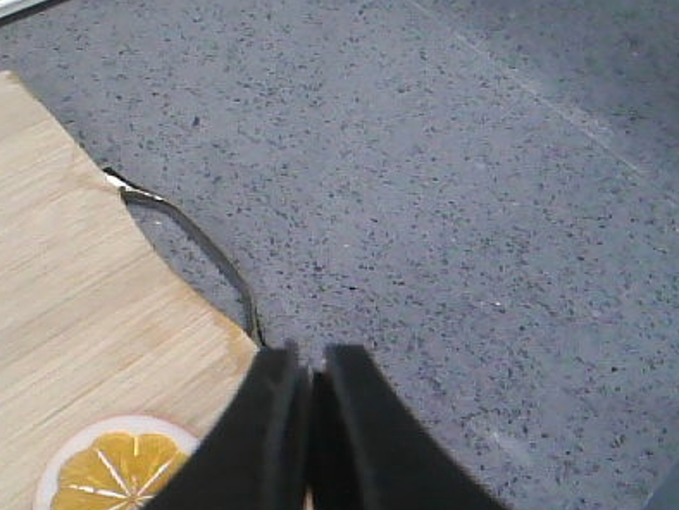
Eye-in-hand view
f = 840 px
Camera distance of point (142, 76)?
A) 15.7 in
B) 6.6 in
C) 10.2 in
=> A
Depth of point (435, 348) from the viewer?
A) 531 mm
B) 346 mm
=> B
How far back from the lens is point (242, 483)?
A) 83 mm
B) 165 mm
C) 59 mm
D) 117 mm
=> A
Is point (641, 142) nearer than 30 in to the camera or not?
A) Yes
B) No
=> A
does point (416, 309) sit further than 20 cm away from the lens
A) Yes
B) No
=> A
